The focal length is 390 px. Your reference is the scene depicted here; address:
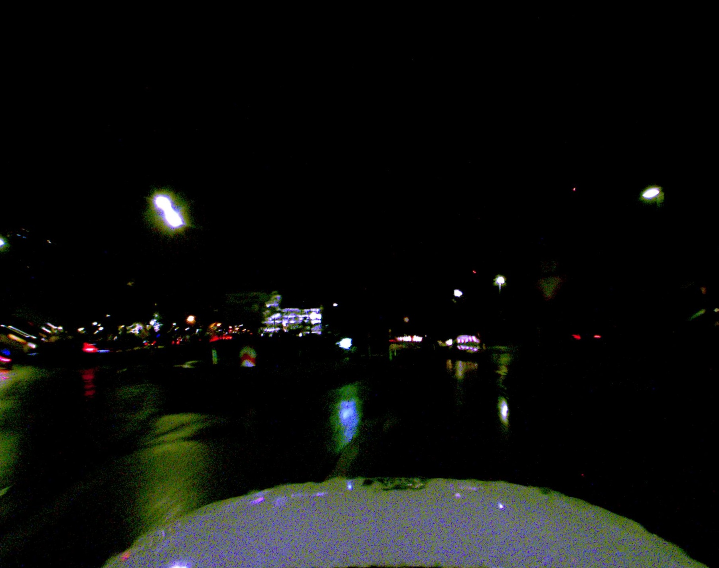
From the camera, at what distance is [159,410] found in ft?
27.2

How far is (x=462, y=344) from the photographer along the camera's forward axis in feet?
95.1

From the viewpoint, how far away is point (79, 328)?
129 ft

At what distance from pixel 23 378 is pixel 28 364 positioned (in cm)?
122

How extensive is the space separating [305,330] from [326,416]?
27.3m

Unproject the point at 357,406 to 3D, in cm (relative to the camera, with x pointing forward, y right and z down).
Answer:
(784, -5, 252)

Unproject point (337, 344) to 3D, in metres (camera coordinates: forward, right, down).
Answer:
(33.24, -1.93, 5.21)

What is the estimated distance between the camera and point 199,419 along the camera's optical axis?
23.6 ft

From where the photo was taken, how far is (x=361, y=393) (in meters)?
9.61

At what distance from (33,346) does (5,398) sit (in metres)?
4.77

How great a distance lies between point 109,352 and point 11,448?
75.1ft

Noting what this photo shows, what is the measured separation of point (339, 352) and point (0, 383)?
100ft

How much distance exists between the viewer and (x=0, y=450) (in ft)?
18.1

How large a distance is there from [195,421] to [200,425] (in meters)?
0.31

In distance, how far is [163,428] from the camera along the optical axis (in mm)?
6510

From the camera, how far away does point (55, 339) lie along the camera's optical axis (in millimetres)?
38071

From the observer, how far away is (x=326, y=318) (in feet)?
112

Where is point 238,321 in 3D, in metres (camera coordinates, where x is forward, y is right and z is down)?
(13.21, -4.02, 1.26)
